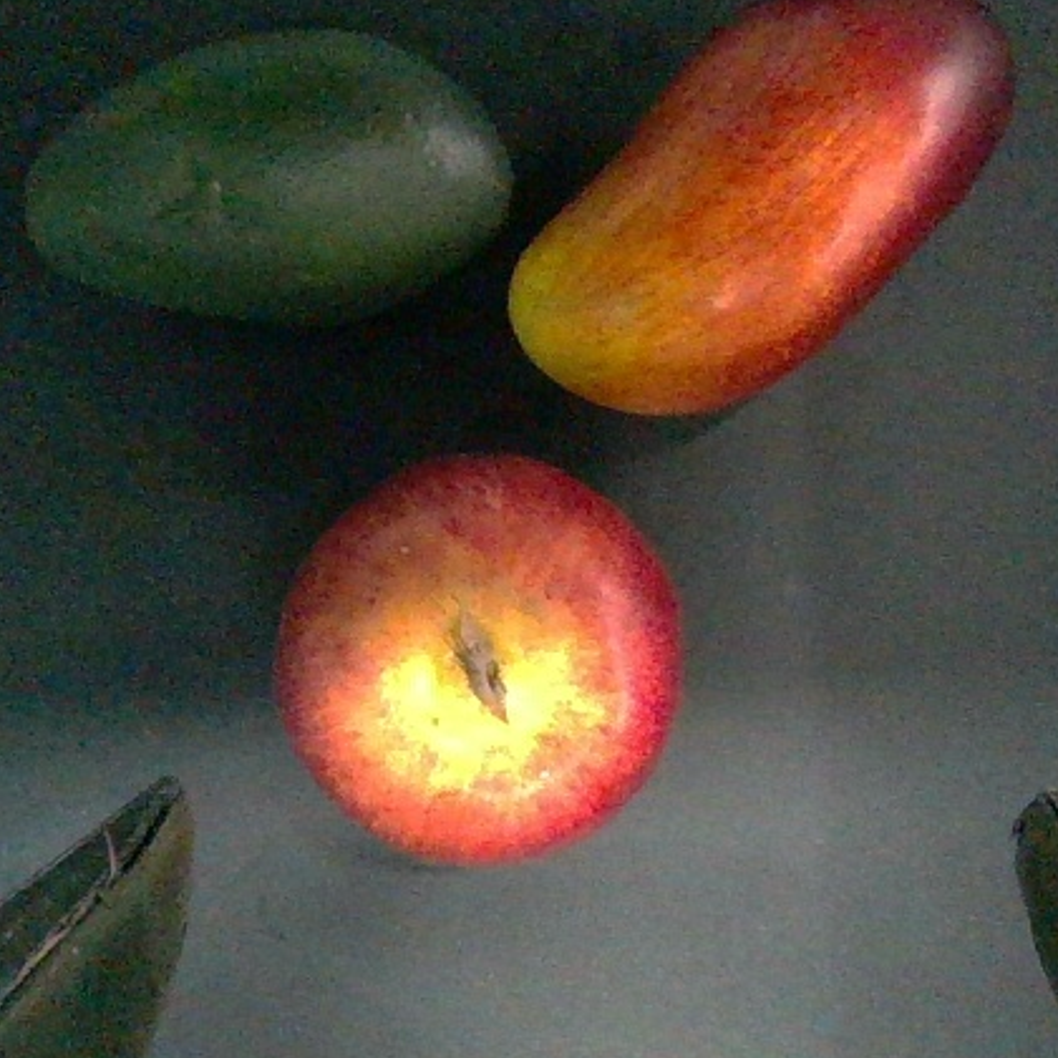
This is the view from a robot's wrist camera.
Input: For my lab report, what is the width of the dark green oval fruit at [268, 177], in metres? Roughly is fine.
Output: 0.05 m
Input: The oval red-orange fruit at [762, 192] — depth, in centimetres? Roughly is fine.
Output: 19 cm
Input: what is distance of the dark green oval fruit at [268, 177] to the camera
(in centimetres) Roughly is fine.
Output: 19 cm
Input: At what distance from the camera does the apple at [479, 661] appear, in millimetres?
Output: 164 mm
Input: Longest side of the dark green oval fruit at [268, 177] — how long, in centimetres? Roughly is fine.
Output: 10 cm
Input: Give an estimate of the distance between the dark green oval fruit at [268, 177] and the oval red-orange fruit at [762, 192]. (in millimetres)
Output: 95 mm
